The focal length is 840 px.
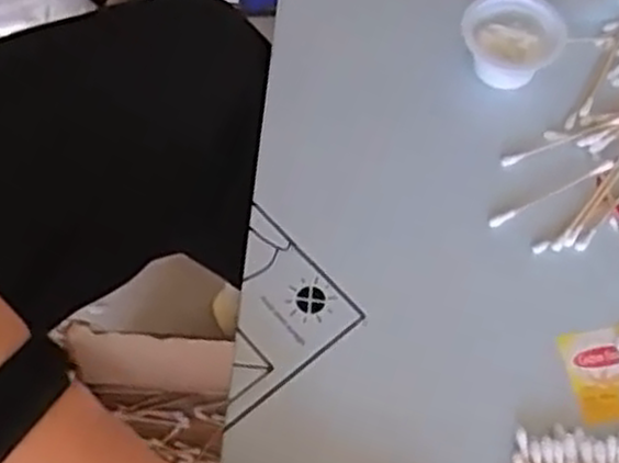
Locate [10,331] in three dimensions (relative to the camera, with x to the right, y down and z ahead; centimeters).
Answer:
(-10.5, 3.5, 29.8)

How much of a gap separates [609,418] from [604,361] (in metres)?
0.027

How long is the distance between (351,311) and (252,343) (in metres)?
0.049

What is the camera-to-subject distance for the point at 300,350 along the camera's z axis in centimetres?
38.7

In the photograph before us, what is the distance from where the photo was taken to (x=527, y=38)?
444mm

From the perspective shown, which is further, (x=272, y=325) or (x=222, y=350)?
(x=222, y=350)

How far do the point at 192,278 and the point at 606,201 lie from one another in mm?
518

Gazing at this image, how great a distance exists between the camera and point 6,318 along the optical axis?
0.988 ft

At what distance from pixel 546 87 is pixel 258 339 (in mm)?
223

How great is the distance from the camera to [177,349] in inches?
28.75

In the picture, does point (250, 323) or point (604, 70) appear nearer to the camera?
point (250, 323)

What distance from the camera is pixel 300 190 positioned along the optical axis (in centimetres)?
53.4

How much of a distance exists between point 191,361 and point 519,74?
408mm

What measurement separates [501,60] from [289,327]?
185 millimetres

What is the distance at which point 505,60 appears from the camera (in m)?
0.447

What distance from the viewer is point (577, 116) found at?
17.34 inches

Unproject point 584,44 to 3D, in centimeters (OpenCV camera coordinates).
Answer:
(15.5, -10.5, 46.8)

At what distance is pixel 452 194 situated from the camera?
0.496 metres

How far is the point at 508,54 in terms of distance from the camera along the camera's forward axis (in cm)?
44.6

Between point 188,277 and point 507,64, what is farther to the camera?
point 188,277

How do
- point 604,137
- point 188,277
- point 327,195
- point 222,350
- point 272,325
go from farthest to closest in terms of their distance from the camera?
point 188,277
point 222,350
point 327,195
point 604,137
point 272,325

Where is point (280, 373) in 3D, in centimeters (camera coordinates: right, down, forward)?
(-1.3, 6.5, 38.0)

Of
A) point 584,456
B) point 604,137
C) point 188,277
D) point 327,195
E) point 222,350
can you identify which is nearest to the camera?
point 584,456
